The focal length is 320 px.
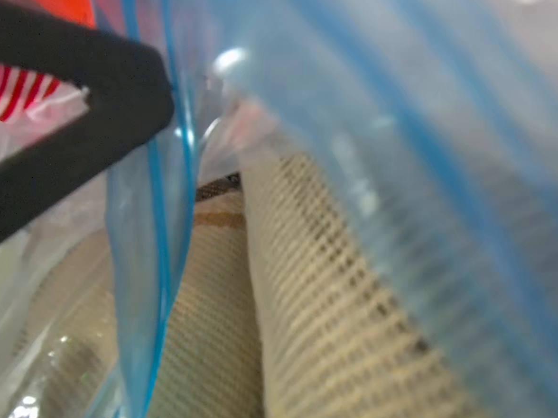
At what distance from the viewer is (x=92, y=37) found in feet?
0.265

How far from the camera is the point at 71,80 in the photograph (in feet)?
0.262

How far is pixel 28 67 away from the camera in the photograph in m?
0.069

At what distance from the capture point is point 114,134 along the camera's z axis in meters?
0.083

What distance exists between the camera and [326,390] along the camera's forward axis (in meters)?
0.078

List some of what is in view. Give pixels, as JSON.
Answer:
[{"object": "blue zip lip", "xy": [152, 248]}]

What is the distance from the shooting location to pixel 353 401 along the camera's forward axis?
7.3 centimetres

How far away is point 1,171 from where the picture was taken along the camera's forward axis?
6.6 cm

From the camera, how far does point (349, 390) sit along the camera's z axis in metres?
0.076
